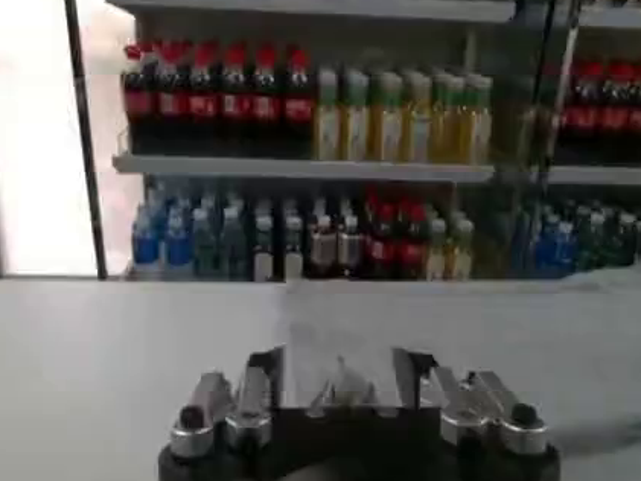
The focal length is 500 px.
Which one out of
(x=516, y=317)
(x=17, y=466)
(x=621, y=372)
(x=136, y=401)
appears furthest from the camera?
(x=516, y=317)

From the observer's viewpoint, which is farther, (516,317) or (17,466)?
(516,317)

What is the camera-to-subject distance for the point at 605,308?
0.44 metres

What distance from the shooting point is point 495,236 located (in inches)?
48.77

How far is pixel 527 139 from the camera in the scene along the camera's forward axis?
1096mm

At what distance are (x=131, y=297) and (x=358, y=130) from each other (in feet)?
2.79

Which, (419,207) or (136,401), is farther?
(419,207)

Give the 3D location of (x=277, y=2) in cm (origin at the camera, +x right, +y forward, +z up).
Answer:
(-9.1, 105.8, 50.5)

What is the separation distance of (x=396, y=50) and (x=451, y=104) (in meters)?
0.36

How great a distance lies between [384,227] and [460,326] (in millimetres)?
848

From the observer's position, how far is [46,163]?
1.79 m

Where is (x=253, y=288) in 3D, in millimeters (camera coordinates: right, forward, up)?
(-58, 436, -42)

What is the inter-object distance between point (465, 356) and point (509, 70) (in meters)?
0.97

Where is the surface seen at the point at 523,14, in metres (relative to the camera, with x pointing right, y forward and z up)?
(0.435, 1.081, 0.486)

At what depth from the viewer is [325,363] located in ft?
1.13

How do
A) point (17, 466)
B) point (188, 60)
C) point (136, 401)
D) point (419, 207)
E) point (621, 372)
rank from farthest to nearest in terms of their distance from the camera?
1. point (419, 207)
2. point (188, 60)
3. point (621, 372)
4. point (136, 401)
5. point (17, 466)

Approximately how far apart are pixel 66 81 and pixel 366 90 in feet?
3.70

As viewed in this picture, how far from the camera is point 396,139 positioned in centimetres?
118.5

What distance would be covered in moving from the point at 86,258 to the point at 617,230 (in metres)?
1.80

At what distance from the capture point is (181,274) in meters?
1.24

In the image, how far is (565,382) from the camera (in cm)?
33.7

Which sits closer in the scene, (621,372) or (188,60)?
(621,372)

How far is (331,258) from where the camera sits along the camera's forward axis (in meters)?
1.26
